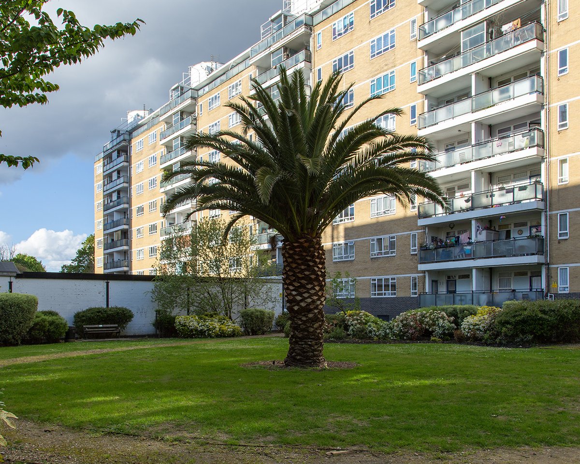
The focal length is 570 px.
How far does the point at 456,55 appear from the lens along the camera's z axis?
123ft

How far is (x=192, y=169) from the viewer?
1562 centimetres

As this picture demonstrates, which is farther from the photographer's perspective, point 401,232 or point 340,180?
point 401,232

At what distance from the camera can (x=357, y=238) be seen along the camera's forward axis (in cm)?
4384

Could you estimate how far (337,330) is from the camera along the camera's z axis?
81.9 feet

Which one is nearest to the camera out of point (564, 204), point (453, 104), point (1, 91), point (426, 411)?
point (1, 91)

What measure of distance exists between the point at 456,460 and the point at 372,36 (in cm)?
4098

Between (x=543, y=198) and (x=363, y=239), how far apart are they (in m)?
14.6

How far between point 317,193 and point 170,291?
18.6 metres

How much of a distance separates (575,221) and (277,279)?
58.7ft

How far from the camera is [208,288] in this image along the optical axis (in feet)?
105

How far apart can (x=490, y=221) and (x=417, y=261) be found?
19.3 ft

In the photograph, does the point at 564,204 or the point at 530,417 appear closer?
the point at 530,417

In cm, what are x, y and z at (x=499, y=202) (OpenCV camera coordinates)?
(1226, -174, 3334)

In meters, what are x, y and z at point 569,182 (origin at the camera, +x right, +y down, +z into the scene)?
(15.09, -2.65, 30.73)

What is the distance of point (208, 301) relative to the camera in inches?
1256

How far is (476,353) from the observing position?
57.1 ft

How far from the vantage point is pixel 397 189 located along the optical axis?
15086 mm

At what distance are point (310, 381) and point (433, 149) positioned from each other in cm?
776

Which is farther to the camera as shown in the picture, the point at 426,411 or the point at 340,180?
the point at 340,180

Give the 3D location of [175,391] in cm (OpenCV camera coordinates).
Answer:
(-216, 302, 1074)

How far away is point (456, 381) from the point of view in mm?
11570

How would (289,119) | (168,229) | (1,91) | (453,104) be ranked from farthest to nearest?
1. (168,229)
2. (453,104)
3. (289,119)
4. (1,91)
